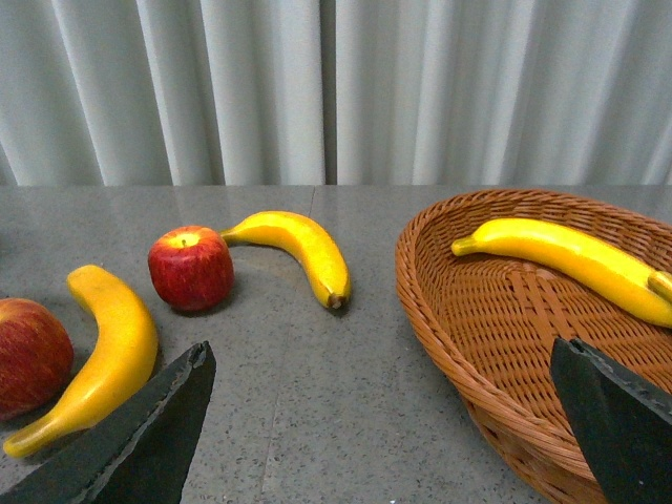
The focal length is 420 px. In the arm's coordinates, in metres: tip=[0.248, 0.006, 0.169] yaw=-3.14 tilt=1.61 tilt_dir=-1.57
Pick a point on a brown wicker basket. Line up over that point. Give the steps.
Brown wicker basket: pixel (488, 315)
Where the gripper would land: below the image
Offset right in the image ≈ 0.111 m
Offset up in the image ≈ 0.201 m
Image right, in the arm's axes = (cos(yaw), sin(yaw)) = (cos(-3.14), sin(-3.14)) = (-1.000, -0.002)
Image up, in the arm's axes = (-sin(yaw), cos(yaw)) = (0.002, -1.000)
Move = offset right · image right + offset up · image up = 0.111 · (-1.000, -0.002) + 0.201 · (0.002, -1.000) = (-0.111, -0.201) m
Goal = tip + move = (0.248, 0.006) + (-0.111, -0.201) = (0.137, -0.195) m
Length of the move = √((-0.111)² + (-0.201)²) = 0.230 m
Lined up to begin with (within 0.02 m)? 0.230 ≥ 0.02, so no
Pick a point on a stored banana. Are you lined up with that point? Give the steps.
Stored banana: pixel (120, 364)
Where the gripper would land: below the image
Offset right in the image ≈ -0.149 m
Offset up in the image ≈ 0.122 m
Image right, in the arm's axes = (cos(yaw), sin(yaw)) = (cos(-3.14), sin(-3.14)) = (-1.000, -0.002)
Image up, in the arm's axes = (-sin(yaw), cos(yaw)) = (0.002, -1.000)
Move = offset right · image right + offset up · image up = -0.149 · (-1.000, -0.002) + 0.122 · (0.002, -1.000) = (0.149, -0.122) m
Goal = tip + move = (0.248, 0.006) + (0.149, -0.122) = (0.397, -0.116) m
Length of the move = √(0.149² + (-0.122)²) = 0.193 m
Lined up (within 0.02 m)? 0.193 ≥ 0.02, so no
